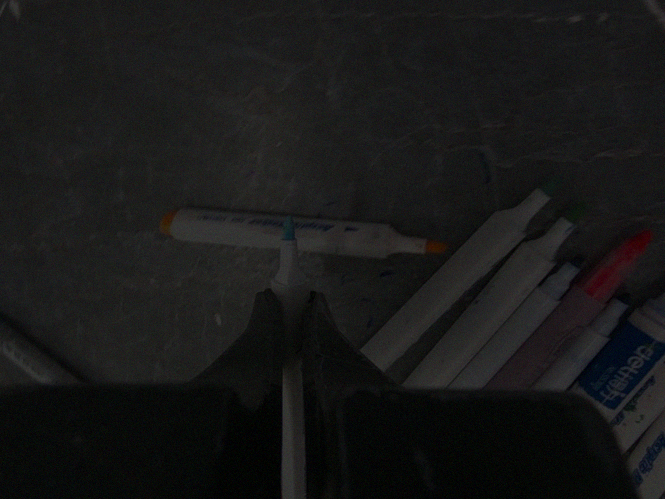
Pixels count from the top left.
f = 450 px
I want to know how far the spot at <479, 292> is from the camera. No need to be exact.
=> Approx. 168 mm.
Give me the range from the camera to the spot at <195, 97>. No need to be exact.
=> Approx. 173 mm.
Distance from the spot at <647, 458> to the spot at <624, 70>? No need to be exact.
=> Approx. 129 mm.
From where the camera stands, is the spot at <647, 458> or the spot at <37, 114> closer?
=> The spot at <647, 458>.
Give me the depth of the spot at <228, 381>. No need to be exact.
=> Approx. 76 mm.
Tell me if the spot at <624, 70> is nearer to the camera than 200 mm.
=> Yep.
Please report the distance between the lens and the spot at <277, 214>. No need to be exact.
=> Approx. 178 mm.
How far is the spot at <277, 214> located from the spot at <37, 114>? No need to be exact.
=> Approx. 120 mm.
